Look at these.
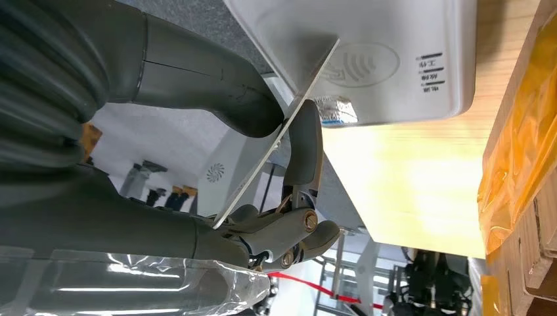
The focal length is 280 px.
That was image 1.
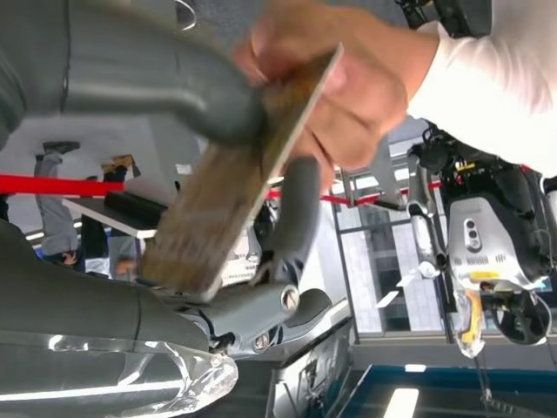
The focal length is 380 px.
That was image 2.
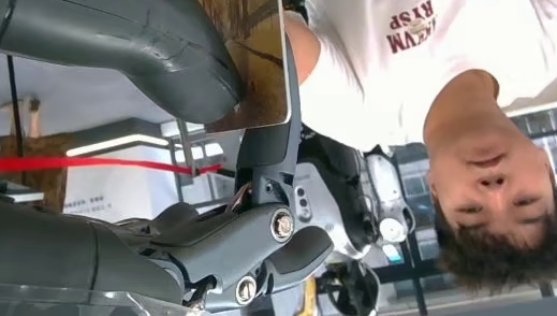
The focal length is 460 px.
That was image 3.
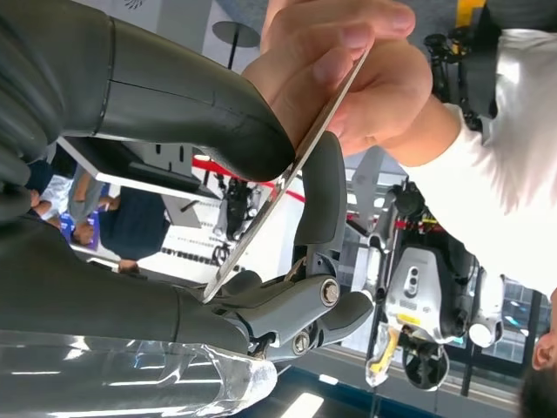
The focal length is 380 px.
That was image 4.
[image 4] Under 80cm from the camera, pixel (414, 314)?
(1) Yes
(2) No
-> 2
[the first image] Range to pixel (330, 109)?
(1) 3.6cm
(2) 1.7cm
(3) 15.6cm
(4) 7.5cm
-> 3
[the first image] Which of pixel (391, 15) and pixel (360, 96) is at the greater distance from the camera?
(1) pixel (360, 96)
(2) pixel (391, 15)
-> 1
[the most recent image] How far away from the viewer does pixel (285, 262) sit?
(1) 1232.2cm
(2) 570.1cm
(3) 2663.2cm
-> 2
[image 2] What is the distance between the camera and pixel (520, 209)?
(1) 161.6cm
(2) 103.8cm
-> 1
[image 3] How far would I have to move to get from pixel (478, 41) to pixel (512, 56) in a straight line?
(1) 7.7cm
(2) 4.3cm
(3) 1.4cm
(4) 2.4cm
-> 1
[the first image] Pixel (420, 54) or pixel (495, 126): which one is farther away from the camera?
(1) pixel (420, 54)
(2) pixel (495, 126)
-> 2
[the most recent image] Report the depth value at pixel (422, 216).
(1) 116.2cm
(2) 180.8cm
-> 2
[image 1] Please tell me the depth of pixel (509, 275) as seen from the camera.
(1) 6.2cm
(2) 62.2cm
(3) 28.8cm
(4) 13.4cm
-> 4
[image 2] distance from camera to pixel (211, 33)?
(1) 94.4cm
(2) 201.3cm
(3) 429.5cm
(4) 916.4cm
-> 2
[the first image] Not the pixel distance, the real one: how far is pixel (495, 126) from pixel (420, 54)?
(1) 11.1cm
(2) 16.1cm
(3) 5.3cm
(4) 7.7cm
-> 1
